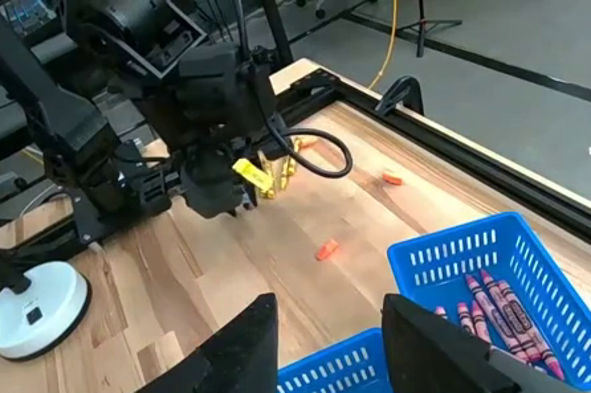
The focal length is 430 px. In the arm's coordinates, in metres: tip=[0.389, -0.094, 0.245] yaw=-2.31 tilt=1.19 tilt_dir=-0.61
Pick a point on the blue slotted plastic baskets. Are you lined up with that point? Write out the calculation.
Blue slotted plastic baskets: pixel (526, 291)
Spot straight below the gripper: below the picture
Error right in the picture ~ 0.114 m
Error up in the picture ~ 0.159 m
Picture right, in the arm's axes = (cos(yaw), sin(yaw)) = (cos(-2.31), sin(-2.31)) = (-0.674, -0.739)
Picture up, in the arm's axes = (-sin(yaw), cos(yaw)) = (0.739, -0.674)
Move = error right * picture right + error up * picture up = 0.114 * (-0.674, -0.739) + 0.159 * (0.739, -0.674) = (0.041, -0.191) m
Target = tip + move = (0.389, -0.094) + (0.041, -0.191) = (0.430, -0.285) m
Length of the move = sqrt(0.041**2 + (-0.191)**2) = 0.195 m
Lined up (within 0.02 m)? 0.195 >= 0.02, so no
